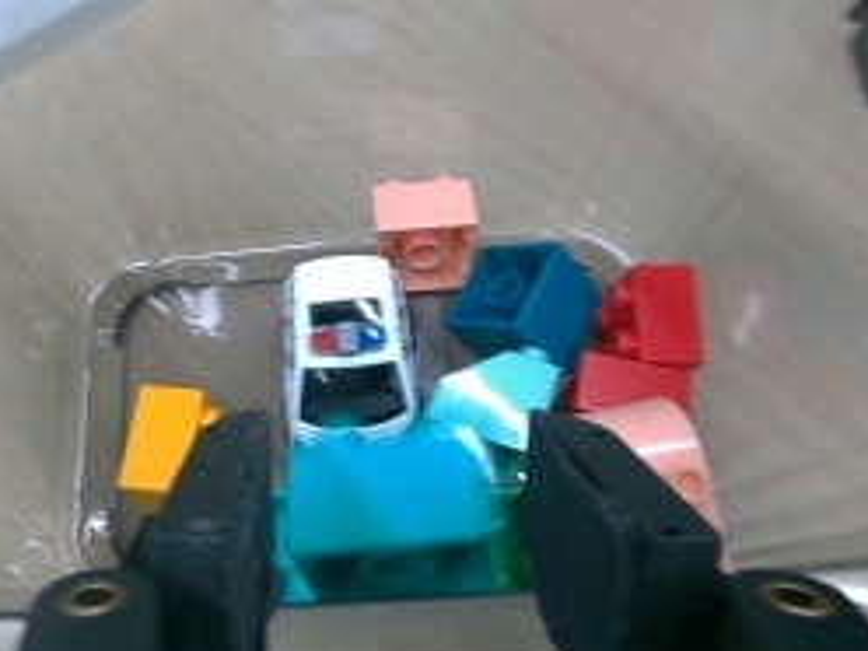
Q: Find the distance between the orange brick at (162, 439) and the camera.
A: 217 mm
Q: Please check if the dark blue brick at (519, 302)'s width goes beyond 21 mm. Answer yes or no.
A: Yes
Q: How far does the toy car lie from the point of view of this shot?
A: 215 mm
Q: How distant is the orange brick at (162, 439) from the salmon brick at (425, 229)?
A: 103 mm
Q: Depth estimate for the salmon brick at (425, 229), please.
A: 237 mm
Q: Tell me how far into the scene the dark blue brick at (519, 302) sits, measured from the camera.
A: 232 mm
